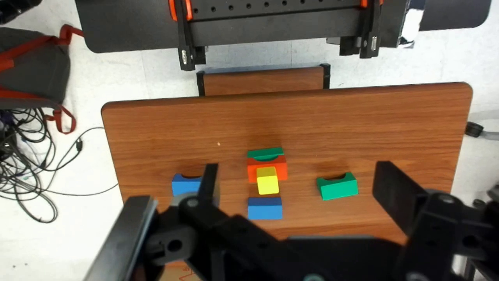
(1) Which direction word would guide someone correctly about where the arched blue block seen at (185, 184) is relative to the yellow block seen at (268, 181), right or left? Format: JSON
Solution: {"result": "left"}
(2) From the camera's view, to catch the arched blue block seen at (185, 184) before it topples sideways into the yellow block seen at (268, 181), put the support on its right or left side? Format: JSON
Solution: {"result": "right"}
